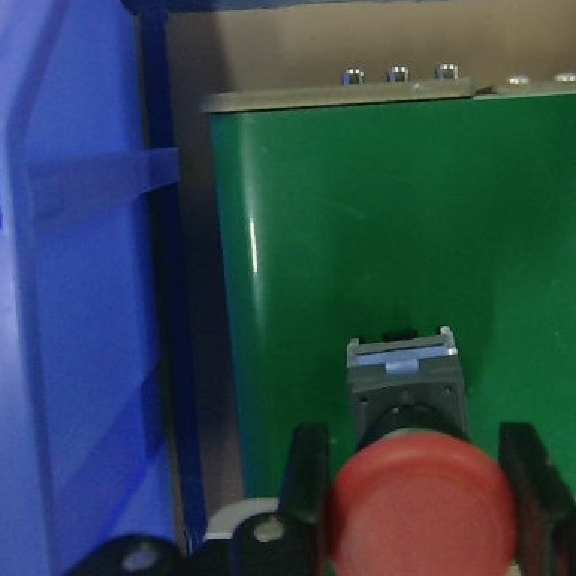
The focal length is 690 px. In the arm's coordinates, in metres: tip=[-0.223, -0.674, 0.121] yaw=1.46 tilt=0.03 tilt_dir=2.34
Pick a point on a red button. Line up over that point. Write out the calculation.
Red button: pixel (422, 504)
Going straight down, the gripper lands at: (412, 468)
Offset right in the image ~ 0.000 m
Offset up in the image ~ 0.004 m
Image right, in the arm's axes = (cos(yaw), sin(yaw)) = (cos(1.46), sin(1.46)) = (0.111, 0.994)
Image up, in the arm's axes = (-sin(yaw), cos(yaw)) = (-0.994, 0.111)
Move = offset right * image right + offset up * image up = 0.000 * (0.111, 0.994) + 0.004 * (-0.994, 0.111) = (-0.004, 0.000) m
Goal = tip + move = (-0.223, -0.674) + (-0.004, 0.000) = (-0.227, -0.674) m
Distance to move = sqrt((-0.004)**2 + 0.000**2) = 0.004 m
Lined up before moving (within 0.02 m)? 0.004 < 0.02, so yes
